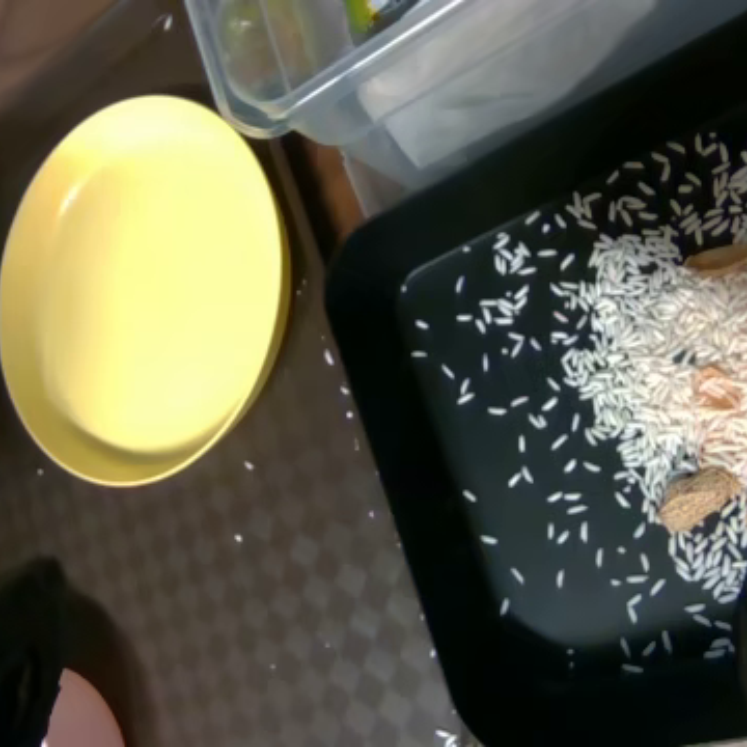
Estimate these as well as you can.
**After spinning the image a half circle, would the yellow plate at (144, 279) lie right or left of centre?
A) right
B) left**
A

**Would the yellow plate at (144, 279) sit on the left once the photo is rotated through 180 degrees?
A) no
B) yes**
A

